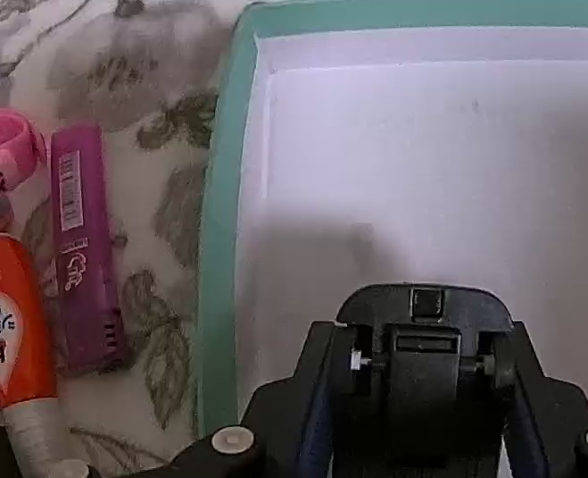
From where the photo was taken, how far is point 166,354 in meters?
0.157

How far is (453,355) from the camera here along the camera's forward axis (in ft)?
0.329

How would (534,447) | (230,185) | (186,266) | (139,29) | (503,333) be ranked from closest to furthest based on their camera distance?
(534,447) < (503,333) < (230,185) < (186,266) < (139,29)

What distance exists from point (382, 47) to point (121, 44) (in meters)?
0.101

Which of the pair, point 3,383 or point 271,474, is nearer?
point 271,474

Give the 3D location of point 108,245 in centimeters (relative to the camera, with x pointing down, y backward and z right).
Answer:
(0.3, -16.5, -5.8)

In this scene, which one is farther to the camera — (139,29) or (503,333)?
(139,29)

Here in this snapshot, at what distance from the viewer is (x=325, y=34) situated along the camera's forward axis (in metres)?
0.158

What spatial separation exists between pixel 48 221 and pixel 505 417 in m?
0.155

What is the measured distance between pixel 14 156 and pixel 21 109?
4.6 centimetres

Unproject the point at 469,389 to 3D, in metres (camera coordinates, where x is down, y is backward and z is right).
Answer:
(0.030, -0.100, 0.033)

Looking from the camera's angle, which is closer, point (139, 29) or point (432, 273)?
point (432, 273)

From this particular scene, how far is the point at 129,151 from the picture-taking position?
179 millimetres

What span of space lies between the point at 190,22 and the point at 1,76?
89mm

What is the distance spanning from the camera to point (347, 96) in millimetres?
168

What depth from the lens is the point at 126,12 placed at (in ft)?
0.652

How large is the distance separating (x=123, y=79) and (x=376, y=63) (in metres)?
0.092

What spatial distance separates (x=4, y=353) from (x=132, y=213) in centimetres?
6.1

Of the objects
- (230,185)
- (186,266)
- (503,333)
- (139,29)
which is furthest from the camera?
(139,29)

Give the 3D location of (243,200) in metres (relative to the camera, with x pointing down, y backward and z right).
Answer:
(-0.010, -0.151, -0.014)

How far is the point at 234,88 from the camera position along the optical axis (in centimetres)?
14.6

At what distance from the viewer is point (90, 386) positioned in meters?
0.158

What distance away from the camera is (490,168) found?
153mm
